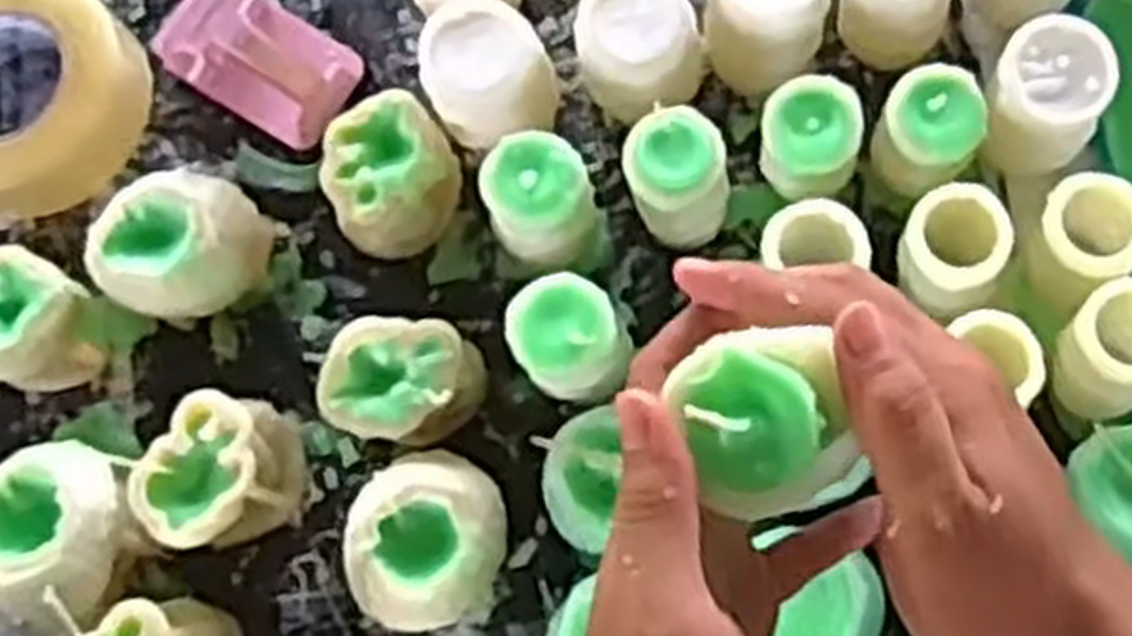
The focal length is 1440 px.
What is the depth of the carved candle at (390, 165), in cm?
78.1
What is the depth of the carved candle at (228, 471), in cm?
72.5
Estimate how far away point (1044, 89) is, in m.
0.735
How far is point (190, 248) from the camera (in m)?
0.727
